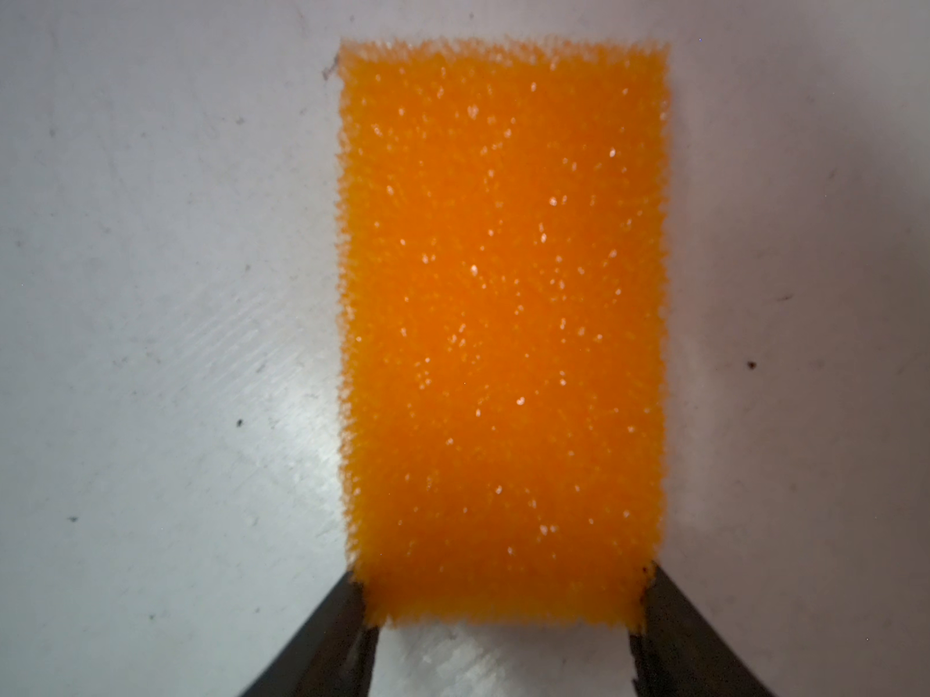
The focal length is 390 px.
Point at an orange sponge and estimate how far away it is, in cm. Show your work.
Position in the image: (505, 143)
Endpoints: (342, 331), (663, 335)
Span in the image = √((663 - 342)² + (335 - 331)²) = 321 px
Physical span ≈ 8.0 cm
Distance from the camera = focal length · physical span / span in the image = 390 · 8.0 / 321 = 9.7 cm
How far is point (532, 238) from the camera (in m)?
0.090
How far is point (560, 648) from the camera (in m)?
0.101
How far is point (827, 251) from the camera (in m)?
0.099
